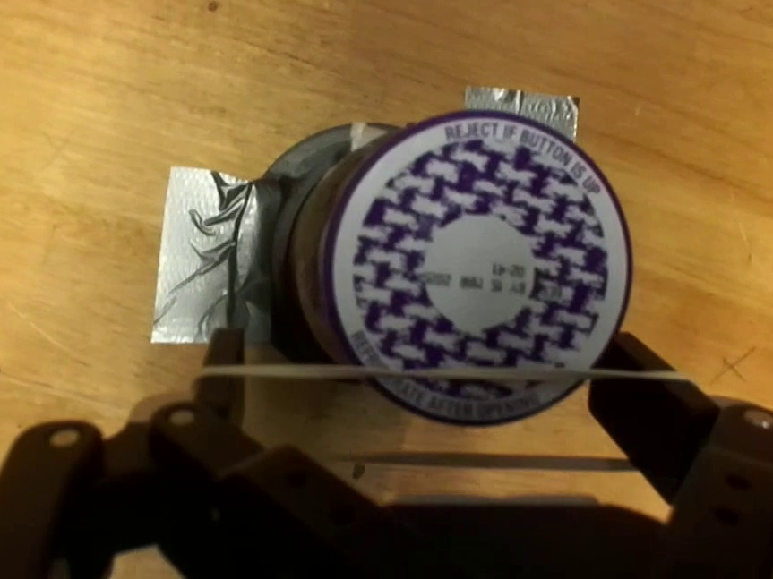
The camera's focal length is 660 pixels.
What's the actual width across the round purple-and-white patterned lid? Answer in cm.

6.1 centimeters.

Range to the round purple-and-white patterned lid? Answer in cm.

13.0 centimeters.

